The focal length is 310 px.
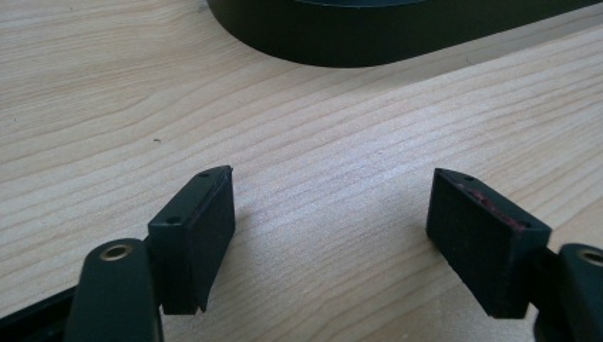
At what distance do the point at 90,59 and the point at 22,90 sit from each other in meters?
0.031

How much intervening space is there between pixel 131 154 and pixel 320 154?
0.247 ft

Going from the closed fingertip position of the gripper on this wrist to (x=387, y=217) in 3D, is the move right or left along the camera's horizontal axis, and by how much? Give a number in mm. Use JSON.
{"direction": "right", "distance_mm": 21}

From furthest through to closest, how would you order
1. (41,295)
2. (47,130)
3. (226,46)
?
(226,46) → (47,130) → (41,295)

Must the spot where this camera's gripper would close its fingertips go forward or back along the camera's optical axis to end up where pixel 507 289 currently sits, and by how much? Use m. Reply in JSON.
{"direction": "back", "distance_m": 0.050}

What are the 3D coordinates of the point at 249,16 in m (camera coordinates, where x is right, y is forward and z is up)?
(-0.023, 0.137, 0.069)

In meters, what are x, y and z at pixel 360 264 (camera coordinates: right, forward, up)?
(0.020, 0.104, -0.031)

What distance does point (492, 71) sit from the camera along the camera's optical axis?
0.479ft

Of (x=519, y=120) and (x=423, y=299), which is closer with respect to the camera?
(x=423, y=299)

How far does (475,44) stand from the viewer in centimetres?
15.4

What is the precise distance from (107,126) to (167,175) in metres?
0.038

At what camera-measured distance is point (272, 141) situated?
12.6 centimetres

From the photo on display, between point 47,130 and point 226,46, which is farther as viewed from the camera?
point 226,46

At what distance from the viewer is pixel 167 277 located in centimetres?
6.3

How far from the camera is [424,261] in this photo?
0.104m

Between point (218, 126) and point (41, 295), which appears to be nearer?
point (41, 295)

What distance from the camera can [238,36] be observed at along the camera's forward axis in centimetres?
15.4

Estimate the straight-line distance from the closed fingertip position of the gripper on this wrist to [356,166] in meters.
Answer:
0.017

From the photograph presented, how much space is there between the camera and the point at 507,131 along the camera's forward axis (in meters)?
0.129

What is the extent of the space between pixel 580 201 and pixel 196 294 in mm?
136

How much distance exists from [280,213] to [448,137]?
7.6 centimetres

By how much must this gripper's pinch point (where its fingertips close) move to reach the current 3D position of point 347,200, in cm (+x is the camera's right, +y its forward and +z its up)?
(0.7, 0.1, -0.3)

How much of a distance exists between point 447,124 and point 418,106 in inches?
0.57

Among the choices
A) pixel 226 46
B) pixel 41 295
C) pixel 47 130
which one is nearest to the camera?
pixel 41 295

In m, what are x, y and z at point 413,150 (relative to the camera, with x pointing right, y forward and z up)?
(0.045, 0.125, 0.008)

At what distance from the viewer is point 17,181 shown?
0.380 ft

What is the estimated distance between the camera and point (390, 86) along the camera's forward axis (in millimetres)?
141
